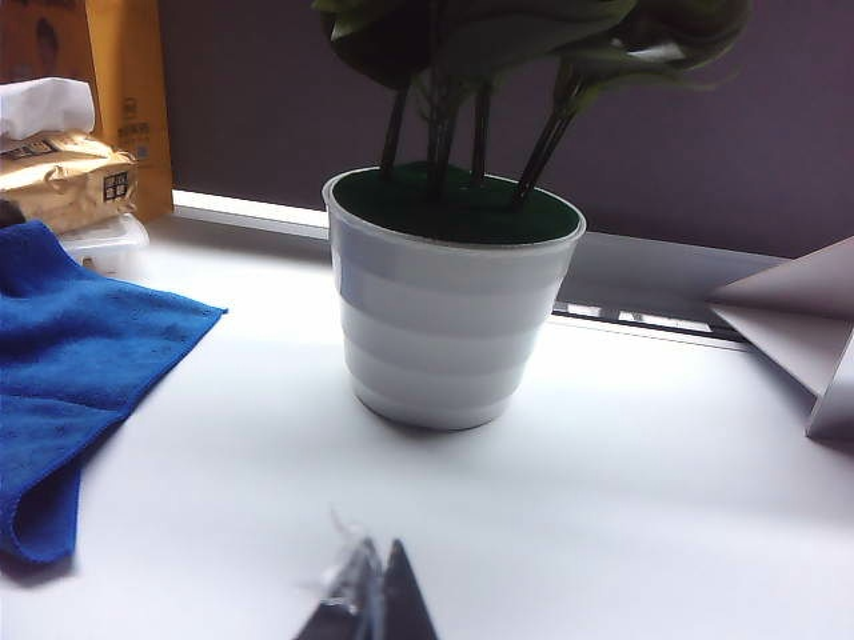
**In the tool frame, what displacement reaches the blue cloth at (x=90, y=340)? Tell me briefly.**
Shift 238 mm left, 140 mm down and 301 mm forward.

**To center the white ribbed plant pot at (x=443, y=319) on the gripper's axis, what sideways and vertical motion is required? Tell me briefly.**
Move the gripper 10 mm right and 82 mm down.

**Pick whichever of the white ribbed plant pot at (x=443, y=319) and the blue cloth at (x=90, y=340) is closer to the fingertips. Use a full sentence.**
Out of the white ribbed plant pot at (x=443, y=319) and the blue cloth at (x=90, y=340), the TCP is closer to the white ribbed plant pot.

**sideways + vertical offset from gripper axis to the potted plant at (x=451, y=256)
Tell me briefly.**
It's 14 mm right and 42 mm down.

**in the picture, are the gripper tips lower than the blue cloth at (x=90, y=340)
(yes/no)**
Yes.

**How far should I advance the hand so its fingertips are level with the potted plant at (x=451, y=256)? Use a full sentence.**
To be level with the potted plant at (x=451, y=256), the gripper must still advance 224 mm.

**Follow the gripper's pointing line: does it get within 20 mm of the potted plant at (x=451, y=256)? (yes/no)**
no

